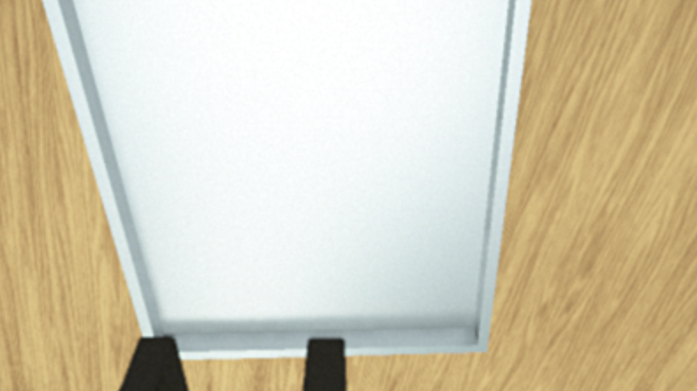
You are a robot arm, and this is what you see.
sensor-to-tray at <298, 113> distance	39 centimetres
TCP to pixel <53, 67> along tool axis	24 centimetres
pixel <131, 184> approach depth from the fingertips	24 centimetres
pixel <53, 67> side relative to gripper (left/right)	left
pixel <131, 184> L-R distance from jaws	left: 12 centimetres
